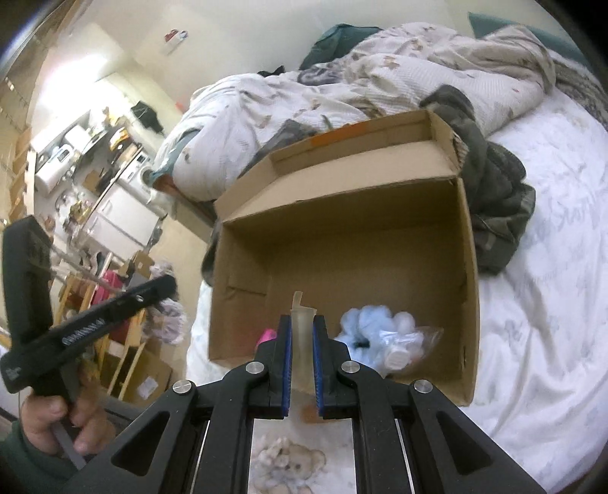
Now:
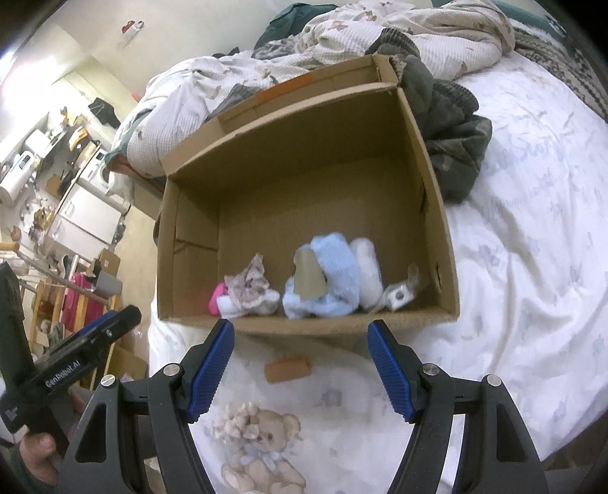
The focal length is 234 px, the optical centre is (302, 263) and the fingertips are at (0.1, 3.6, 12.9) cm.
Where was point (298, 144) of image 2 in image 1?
[355, 214]
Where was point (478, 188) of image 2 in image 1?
[515, 261]
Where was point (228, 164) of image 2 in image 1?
[284, 222]
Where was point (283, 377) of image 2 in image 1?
[317, 419]
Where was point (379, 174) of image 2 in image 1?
[426, 244]
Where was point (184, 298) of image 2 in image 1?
[233, 341]
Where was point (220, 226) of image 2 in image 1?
[270, 272]
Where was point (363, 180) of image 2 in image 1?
[411, 249]
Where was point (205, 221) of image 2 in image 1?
[256, 267]
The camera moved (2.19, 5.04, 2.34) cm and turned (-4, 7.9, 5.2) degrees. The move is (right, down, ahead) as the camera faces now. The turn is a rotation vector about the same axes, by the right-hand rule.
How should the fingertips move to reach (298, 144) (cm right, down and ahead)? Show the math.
Same point in image 1: (355, 214)
Lens distortion: too large to triangulate
Depth by eye ≈ 22.4 cm
Right of the camera ≈ -0.3 cm
Down from the camera ≈ -12.5 cm
From the fingertips = (right, down, depth) - fingertips = (-0.3, -12.5, 22.4) - (0.1, 3.6, 12.9) = (-0.4, -16.1, 9.5) cm
Between the fingers? no
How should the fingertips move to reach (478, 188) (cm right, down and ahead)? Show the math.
Same point in image 1: (515, 261)
Lens distortion: too large to triangulate
Depth by eye ≈ 21.3 cm
Right of the camera ≈ 21.5 cm
Down from the camera ≈ -9.2 cm
From the fingertips = (right, down, depth) - fingertips = (21.5, -9.2, 21.3) - (0.1, 3.6, 12.9) = (21.4, -12.8, 8.4) cm
Between the fingers? no
